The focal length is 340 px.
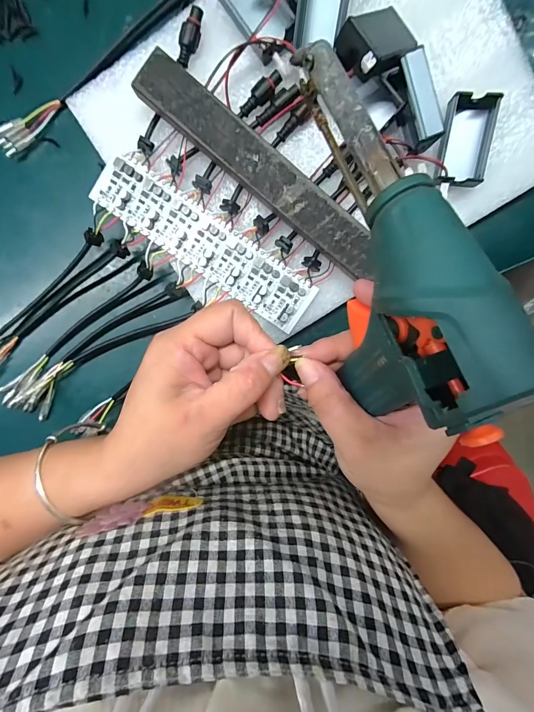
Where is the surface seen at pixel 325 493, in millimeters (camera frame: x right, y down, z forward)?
(42, 97, 240)

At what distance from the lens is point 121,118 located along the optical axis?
0.24 meters

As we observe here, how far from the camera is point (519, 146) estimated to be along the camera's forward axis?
0.755 ft

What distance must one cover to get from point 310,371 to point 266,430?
6.12 inches

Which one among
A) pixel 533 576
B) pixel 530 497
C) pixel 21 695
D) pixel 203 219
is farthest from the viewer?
pixel 530 497

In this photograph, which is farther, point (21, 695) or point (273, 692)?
point (273, 692)

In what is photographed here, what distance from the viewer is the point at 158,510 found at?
207mm

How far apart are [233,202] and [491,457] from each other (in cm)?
62.7

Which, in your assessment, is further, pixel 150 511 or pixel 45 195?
pixel 45 195

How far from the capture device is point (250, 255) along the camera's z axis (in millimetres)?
248

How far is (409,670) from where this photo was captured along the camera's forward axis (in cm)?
15.9

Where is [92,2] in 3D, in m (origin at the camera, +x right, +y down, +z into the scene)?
(-0.123, -0.249, 0.238)

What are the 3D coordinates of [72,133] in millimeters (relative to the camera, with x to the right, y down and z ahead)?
(-147, -168, 256)

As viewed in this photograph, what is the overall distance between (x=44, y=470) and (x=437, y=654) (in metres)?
0.24

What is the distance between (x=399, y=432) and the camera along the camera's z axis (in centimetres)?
17.5

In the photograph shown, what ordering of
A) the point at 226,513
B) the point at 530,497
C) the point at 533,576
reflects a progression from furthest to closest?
the point at 530,497
the point at 533,576
the point at 226,513

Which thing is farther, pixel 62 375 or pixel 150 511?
pixel 62 375

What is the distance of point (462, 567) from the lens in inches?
10.06

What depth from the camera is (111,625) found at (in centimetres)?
14.6

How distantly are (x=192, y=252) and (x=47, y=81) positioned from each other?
6.53 inches

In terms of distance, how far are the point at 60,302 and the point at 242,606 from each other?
25.0cm

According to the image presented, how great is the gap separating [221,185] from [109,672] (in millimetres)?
271

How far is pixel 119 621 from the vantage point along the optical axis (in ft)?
0.48
